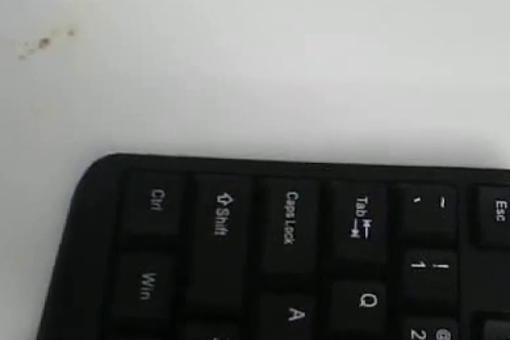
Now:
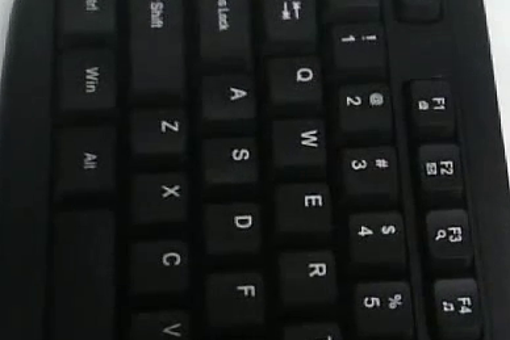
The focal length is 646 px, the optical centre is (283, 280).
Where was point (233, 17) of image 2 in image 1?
[299, 232]
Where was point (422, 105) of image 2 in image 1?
out of view
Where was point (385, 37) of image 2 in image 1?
[458, 266]
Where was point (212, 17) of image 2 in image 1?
[278, 230]
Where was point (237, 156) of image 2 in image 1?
out of view
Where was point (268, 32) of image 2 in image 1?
[335, 249]
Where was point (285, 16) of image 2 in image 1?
[354, 234]
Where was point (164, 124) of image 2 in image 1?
out of view
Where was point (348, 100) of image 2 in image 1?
[413, 333]
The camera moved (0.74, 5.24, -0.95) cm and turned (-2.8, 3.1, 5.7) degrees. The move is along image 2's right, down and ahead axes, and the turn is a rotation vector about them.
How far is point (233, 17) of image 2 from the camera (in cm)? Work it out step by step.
Same point in image 1: (299, 232)
Lens distortion: small
With the camera's turn undone = (299, 232) rotated by (2.8, -3.1, -5.7) degrees = (258, 201)
Disparity in y = 201 - 17 = 184 px
Pixels from centre = 201 - 280 = -79 px
Depth = (focal length * move down - pixels from centre * move ahead) / disparity = (646 * 5.24 - (-79) * (-0.95)) / 184 = (3385.04 - 75.05) / 184 = 3309.99 / 184 = 18.0 cm
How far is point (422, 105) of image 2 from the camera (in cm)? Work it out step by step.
Same point in image 1: out of view, so can't triangulate
Depth by eye ≈ 17.8 cm
